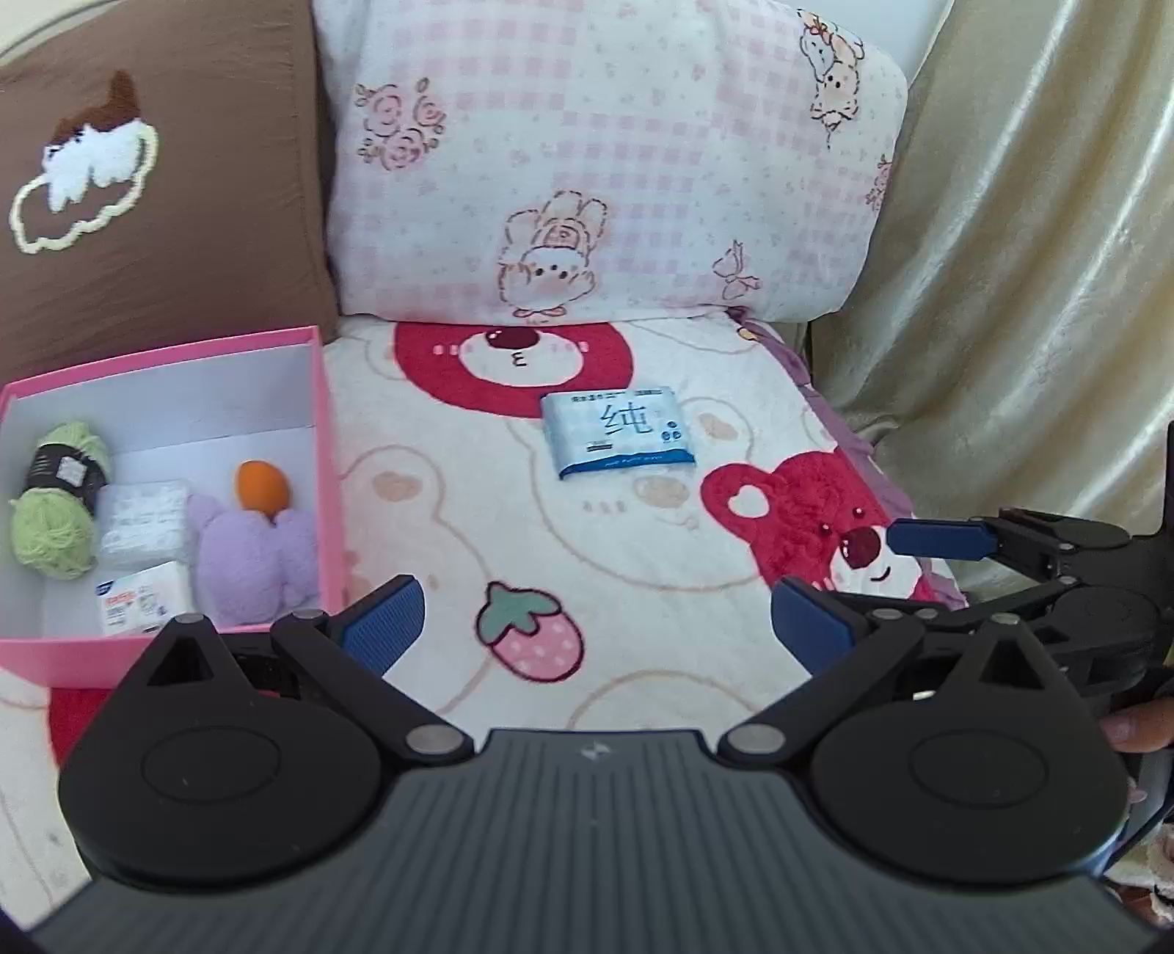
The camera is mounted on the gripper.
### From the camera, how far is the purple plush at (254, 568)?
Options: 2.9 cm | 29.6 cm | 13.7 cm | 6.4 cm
29.6 cm

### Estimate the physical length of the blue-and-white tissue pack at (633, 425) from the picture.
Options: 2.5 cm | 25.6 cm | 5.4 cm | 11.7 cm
11.7 cm

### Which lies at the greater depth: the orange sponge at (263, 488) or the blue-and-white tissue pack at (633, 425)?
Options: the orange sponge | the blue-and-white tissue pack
the blue-and-white tissue pack

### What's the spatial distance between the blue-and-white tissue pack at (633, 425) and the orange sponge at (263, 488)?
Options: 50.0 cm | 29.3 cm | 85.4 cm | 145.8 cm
29.3 cm

